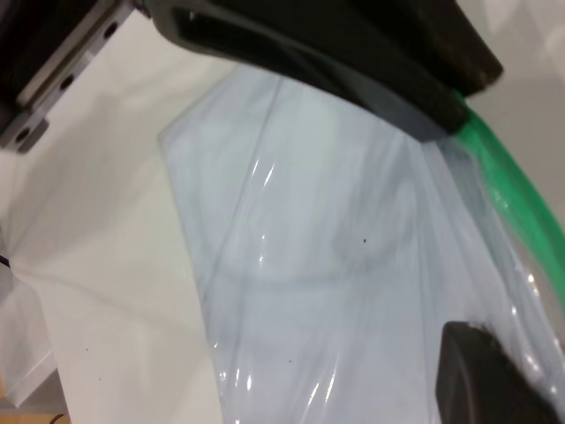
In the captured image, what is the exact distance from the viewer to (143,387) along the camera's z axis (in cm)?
33.3

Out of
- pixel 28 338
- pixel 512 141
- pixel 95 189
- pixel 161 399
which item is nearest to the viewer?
pixel 512 141

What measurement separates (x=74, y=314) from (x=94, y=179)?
0.104m

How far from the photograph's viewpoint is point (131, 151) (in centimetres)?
40.3

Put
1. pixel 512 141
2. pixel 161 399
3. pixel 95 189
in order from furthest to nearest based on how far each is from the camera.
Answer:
pixel 95 189
pixel 161 399
pixel 512 141

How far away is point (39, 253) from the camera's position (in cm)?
44.5

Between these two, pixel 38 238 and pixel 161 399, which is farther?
pixel 38 238

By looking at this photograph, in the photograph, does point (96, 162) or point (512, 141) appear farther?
point (96, 162)

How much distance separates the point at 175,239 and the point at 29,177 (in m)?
0.212

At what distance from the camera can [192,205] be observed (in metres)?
0.341

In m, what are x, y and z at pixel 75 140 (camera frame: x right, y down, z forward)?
(-0.170, -0.064, 0.456)

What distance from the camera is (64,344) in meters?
0.392

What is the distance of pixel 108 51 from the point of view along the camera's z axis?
461 mm

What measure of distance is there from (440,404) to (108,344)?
295 millimetres

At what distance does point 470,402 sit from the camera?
3.61 inches

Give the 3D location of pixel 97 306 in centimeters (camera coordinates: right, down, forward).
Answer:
(-12.7, 6.4, 38.1)

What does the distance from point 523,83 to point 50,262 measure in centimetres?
36.0

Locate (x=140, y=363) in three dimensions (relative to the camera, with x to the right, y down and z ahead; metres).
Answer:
(-0.086, 0.093, 0.340)

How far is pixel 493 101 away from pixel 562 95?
27mm

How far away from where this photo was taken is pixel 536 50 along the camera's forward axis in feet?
0.760

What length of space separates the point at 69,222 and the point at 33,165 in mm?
93

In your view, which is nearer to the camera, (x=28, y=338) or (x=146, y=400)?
(x=146, y=400)

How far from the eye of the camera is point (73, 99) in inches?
18.73
